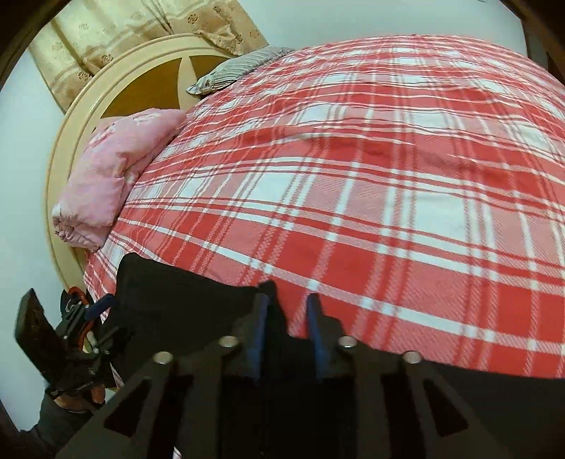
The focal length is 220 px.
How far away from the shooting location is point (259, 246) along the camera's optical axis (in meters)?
0.18

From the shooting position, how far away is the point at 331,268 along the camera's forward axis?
14.6 cm

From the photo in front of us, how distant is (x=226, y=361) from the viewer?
0.07 meters

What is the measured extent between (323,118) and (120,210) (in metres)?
0.57

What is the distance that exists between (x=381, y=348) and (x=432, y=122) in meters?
0.25

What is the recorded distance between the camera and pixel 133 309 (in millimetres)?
185

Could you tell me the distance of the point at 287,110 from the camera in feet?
1.06

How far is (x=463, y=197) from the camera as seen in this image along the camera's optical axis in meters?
0.13

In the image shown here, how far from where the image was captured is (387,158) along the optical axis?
0.18 metres

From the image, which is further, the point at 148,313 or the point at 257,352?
the point at 148,313

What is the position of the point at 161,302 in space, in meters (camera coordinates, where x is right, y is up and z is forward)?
(-0.117, -0.056, 0.176)

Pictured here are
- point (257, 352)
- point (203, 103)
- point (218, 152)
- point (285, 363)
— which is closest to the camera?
point (257, 352)

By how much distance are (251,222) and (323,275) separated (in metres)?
0.09

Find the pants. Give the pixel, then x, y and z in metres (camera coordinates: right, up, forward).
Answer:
[184, 303], at (-0.085, -0.051, 0.165)

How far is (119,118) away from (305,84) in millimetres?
867

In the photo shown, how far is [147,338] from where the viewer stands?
6.20 inches

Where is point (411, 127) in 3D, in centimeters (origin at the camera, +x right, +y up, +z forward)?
(14.4, 13.2, 19.1)

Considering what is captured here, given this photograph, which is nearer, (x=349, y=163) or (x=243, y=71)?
(x=349, y=163)
